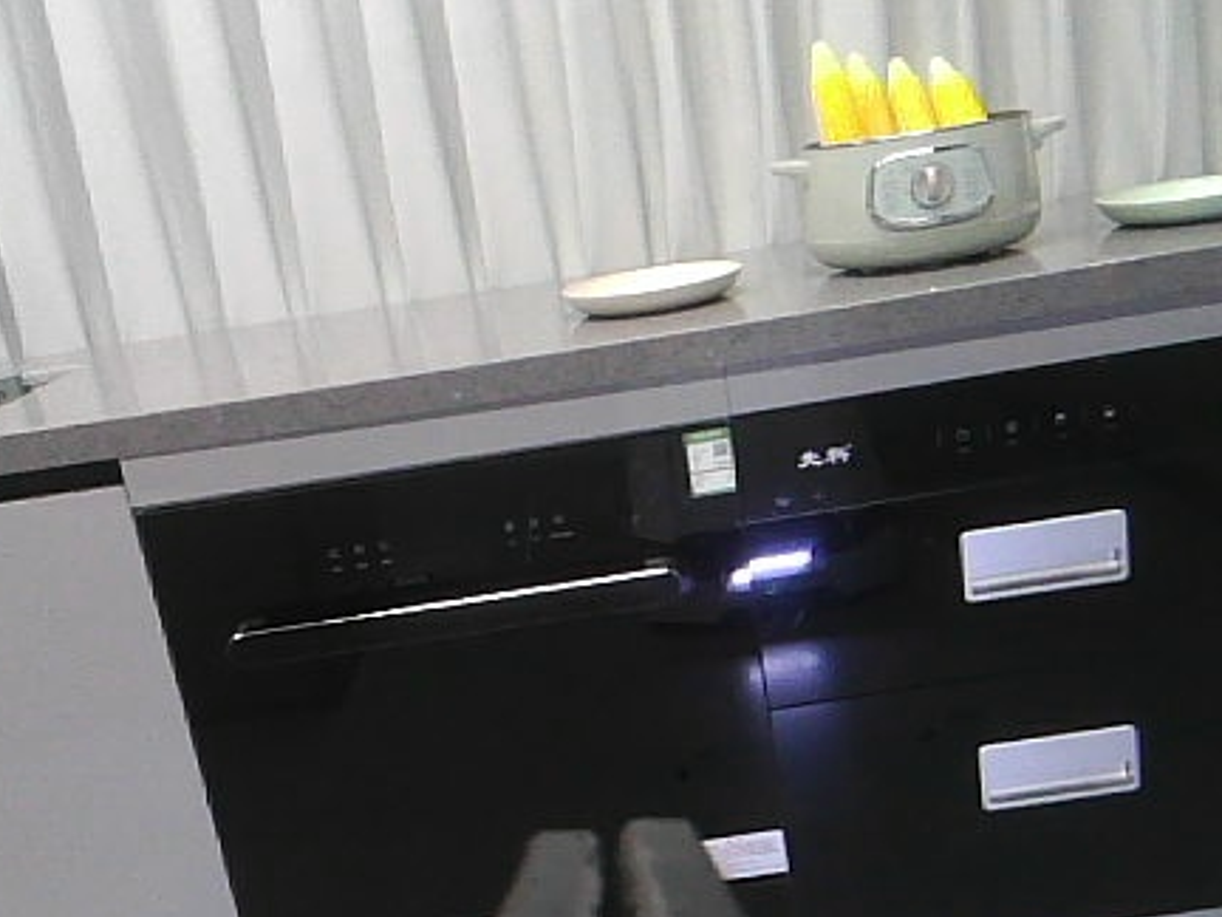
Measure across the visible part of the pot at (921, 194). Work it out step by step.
Physical span: about 23.5 cm
Opposite edges: (805, 216), (1036, 174)
Apparent span = sqrt((1036 - 805)^2 + (216 - 174)^2) = 235 px
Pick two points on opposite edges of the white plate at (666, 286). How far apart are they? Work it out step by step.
Physical span: about 17.7 cm
Opposite edges: (567, 301), (735, 277)
Apparent span = sqrt((735 - 567)^2 + (301 - 277)^2) = 170 px
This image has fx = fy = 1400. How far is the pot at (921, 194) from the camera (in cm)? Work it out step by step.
Distance from the camera = focal length * physical span / apparent span = 1400 * 23.5 / 235 = 140.0 cm
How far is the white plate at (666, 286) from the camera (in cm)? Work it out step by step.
Distance from the camera = focal length * physical span / apparent span = 1400 * 17.7 / 170 = 145.8 cm
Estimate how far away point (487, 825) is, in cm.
148.9
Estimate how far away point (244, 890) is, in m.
1.502
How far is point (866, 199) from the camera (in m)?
1.420
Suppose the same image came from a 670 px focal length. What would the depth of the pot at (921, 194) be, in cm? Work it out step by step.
Distance from the camera = focal length * physical span / apparent span = 670 * 23.5 / 235 = 67.0 cm
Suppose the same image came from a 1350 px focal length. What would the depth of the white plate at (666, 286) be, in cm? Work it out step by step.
Distance from the camera = focal length * physical span / apparent span = 1350 * 17.7 / 170 = 140.6 cm
